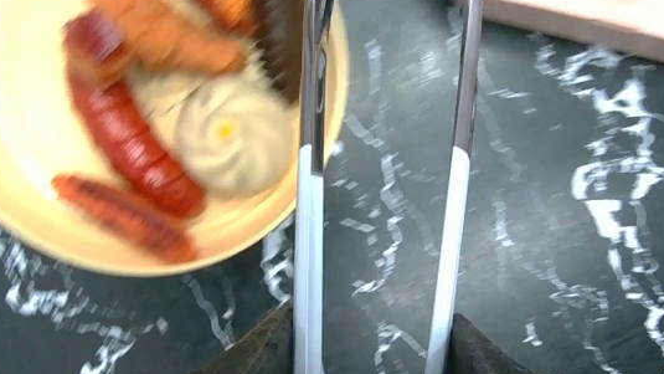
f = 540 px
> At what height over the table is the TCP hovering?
I'd estimate 6.3in.
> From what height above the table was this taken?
The camera is at 12.0in.
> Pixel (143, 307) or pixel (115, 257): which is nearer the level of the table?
Pixel (143, 307) is lower.
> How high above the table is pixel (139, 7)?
It's 1.5in up.
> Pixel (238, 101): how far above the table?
Its height is 1.4in.
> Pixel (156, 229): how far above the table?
Its height is 1.7in.
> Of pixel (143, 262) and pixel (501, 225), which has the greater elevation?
It's pixel (143, 262).
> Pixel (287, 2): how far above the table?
Its height is 1.5in.
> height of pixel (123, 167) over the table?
It's 1.1in up.
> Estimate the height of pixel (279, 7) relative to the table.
It's 1.5in up.
